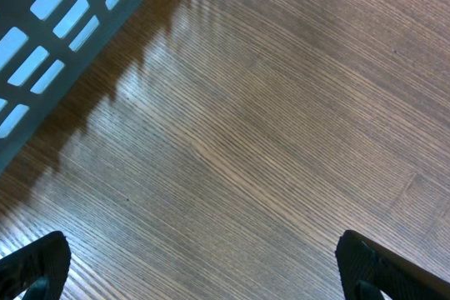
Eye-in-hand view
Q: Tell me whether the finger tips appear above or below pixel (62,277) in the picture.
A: Above.
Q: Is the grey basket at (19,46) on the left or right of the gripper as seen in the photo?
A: Left.
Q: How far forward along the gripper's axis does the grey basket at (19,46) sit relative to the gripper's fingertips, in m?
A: 0.074 m.
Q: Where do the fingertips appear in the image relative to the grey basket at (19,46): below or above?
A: Below.
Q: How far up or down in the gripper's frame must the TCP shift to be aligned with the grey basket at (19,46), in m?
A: 0.060 m up.
